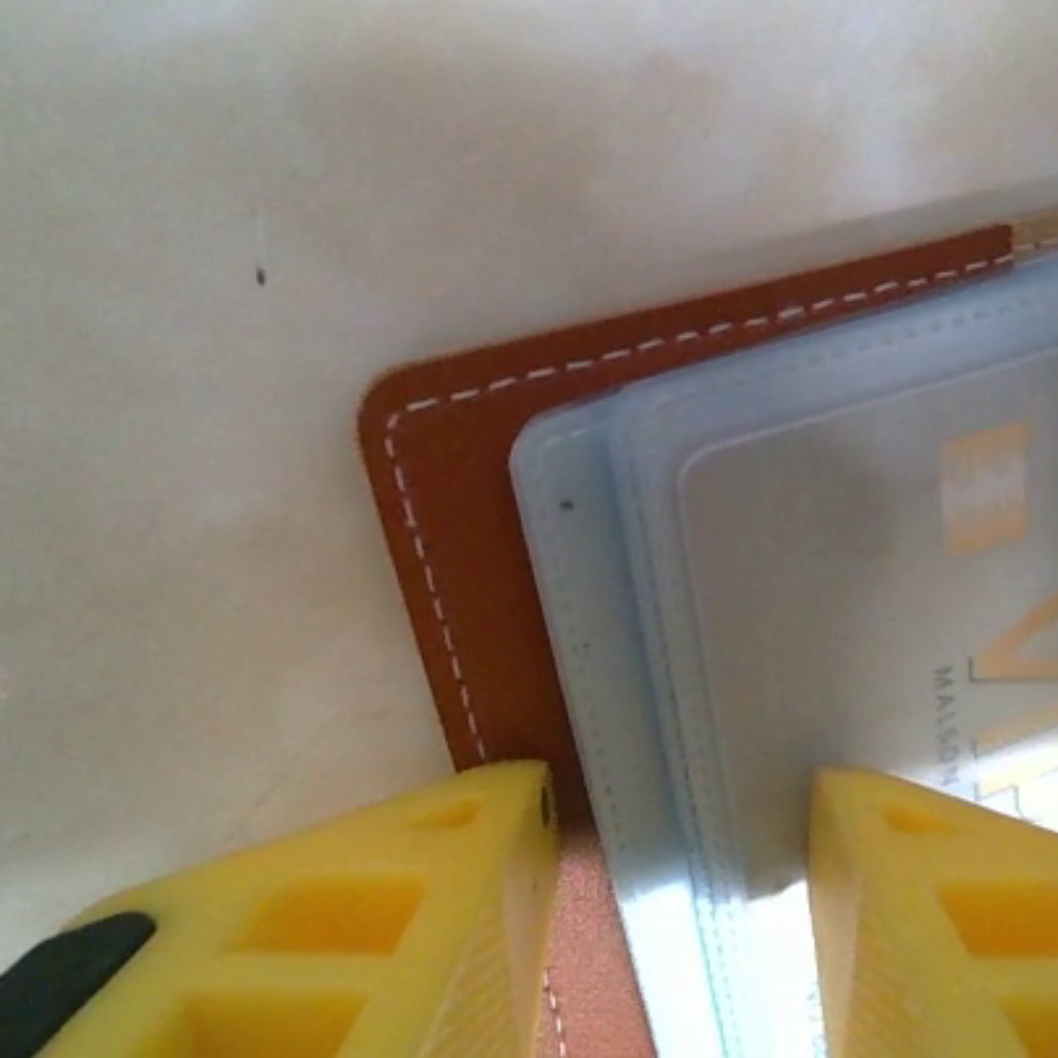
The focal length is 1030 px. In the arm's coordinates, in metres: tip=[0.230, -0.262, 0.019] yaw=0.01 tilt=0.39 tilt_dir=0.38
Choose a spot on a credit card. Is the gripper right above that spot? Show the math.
Credit card: pixel (899, 587)
Spot straight below the gripper: (680, 814)
Offset right in the picture ≈ 0.018 m
Offset up in the picture ≈ 0.022 m
Picture right, in the arm's axes = (cos(yaw), sin(yaw)) = (cos(0.01), sin(0.01)) = (1.000, 0.010)
Picture up, in the arm's axes = (-sin(yaw), cos(yaw)) = (-0.010, 1.000)
Move = offset right × picture right + offset up × picture up = 0.018 × (1.000, 0.010) + 0.022 × (-0.010, 1.000) = (0.018, 0.022) m
Goal = tip + move = (0.230, -0.262) + (0.018, 0.022) = (0.248, -0.240) m
Distance to move = √(0.018² + 0.022²) = 0.028 m
Lined up (within 0.02 m)? 0.028 ≥ 0.02, so no
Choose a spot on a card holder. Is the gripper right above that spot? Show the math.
Card holder: pixel (441, 509)
Spot straight below the gripper: (680, 814)
Offset right in the picture ≈ -0.020 m
Offset up in the picture ≈ 0.031 m
Picture right, in the arm's axes = (cos(yaw), sin(yaw)) = (cos(0.01), sin(0.01)) = (1.000, 0.010)
Picture up, in the arm's axes = (-sin(yaw), cos(yaw)) = (-0.010, 1.000)
Move = offset right × picture right + offset up × picture up = -0.020 × (1.000, 0.010) + 0.031 × (-0.010, 1.000) = (-0.020, 0.031) m
Goal = tip + move = (0.230, -0.262) + (-0.020, 0.031) = (0.210, -0.231) m
Distance to move = √((-0.020)² + 0.031²) = 0.037 m
Lined up (within 0.02 m)? 0.037 ≥ 0.02, so no
